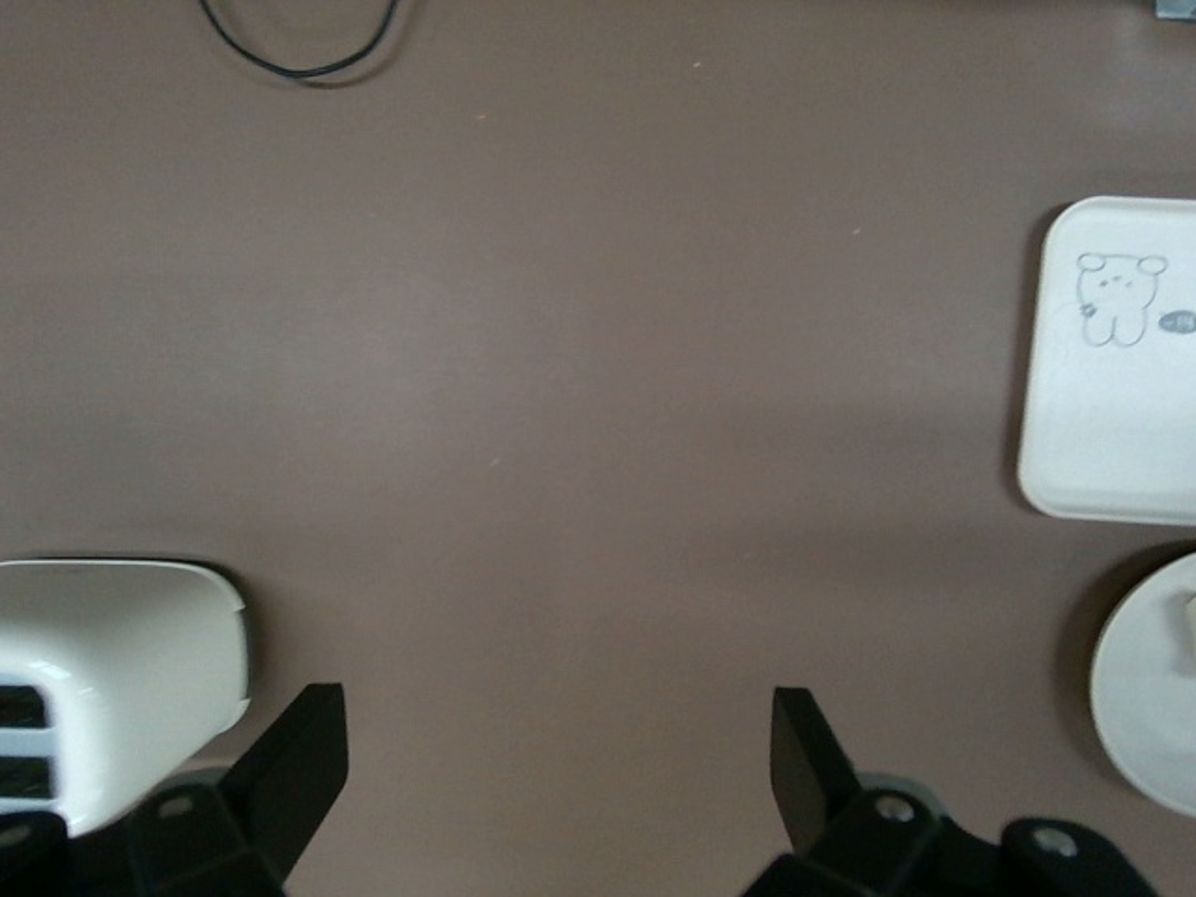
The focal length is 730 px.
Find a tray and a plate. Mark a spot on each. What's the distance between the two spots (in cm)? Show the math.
Tray: at (1122, 412), depth: about 50.6 cm
Plate: at (1150, 720), depth: about 51.8 cm
Offset in the image plane: about 22.4 cm
Depth offset = 51.8 - 50.6 = 1.2 cm
Straight-line distance = sqrt(offset in the image plane^2 + depth offset^2) = sqrt(22.4^2 + 1.2^2) = 22.4 cm
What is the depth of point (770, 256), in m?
0.512
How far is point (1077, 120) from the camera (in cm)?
49.7
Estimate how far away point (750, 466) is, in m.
0.525
